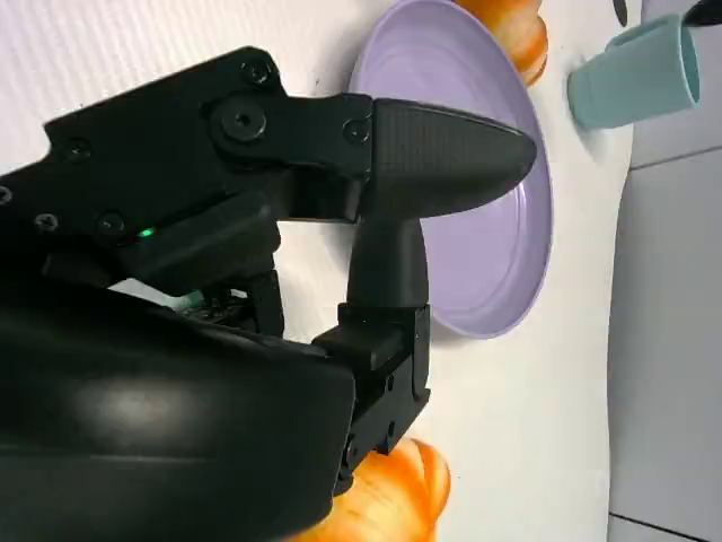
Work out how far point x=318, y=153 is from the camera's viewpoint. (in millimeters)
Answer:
Depth: 70 mm.
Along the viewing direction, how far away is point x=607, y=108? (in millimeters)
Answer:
439 mm.
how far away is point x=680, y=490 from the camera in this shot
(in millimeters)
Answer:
Maybe 417 mm.
